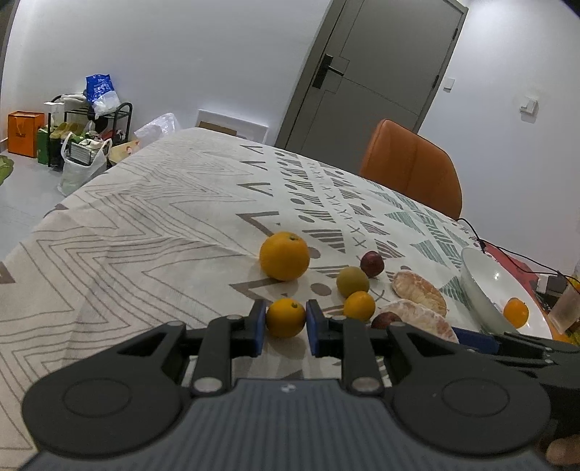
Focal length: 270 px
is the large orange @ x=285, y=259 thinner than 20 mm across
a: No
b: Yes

a

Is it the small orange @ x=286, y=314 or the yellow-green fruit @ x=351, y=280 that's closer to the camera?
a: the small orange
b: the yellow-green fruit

a

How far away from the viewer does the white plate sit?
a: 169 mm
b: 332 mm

b

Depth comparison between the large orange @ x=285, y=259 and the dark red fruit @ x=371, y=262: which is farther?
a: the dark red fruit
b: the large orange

a

